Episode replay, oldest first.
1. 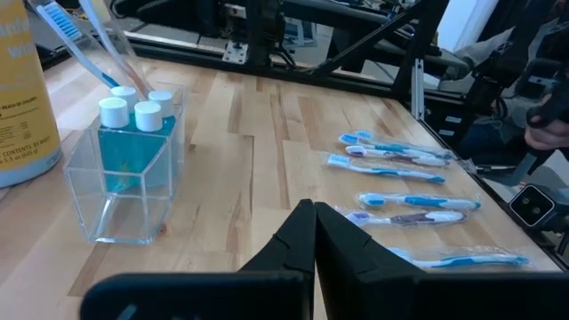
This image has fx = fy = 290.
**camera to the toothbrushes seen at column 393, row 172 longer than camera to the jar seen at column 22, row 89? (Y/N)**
Y

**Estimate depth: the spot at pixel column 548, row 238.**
37.4cm

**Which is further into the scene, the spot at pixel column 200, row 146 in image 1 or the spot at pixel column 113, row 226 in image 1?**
the spot at pixel column 200, row 146 in image 1

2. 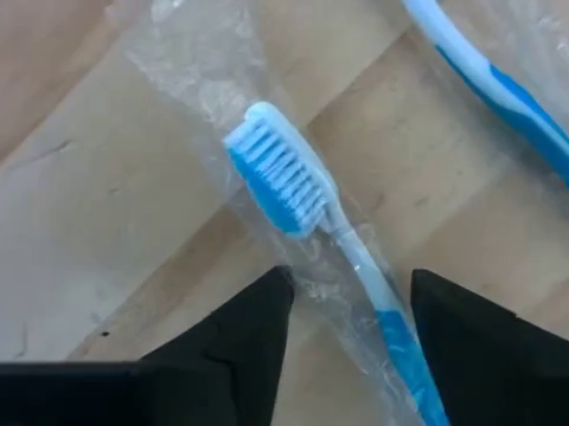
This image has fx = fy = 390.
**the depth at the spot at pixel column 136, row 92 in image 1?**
28.5cm

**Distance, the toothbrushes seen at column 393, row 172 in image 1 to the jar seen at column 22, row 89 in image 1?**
44.2cm

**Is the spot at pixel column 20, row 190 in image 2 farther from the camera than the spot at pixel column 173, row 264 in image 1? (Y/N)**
N

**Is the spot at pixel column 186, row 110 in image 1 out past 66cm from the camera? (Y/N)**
N

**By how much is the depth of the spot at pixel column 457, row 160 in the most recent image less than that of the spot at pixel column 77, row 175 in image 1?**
12.2cm

